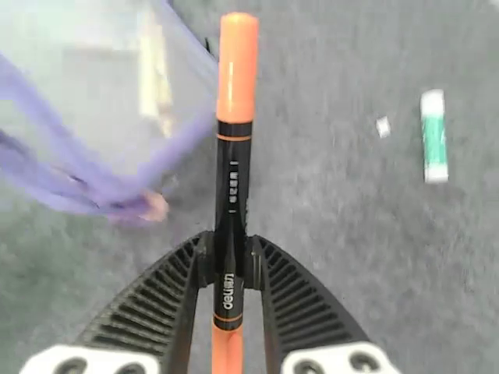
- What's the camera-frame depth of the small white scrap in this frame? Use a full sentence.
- The distance from the camera to the small white scrap is 34.3cm.
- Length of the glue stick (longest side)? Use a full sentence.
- Based on the photo, the length of the glue stick is estimated at 9.3cm.
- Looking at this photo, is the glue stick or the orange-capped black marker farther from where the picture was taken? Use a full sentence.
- Of the pair the glue stick and the orange-capped black marker, the one farther out is the glue stick.
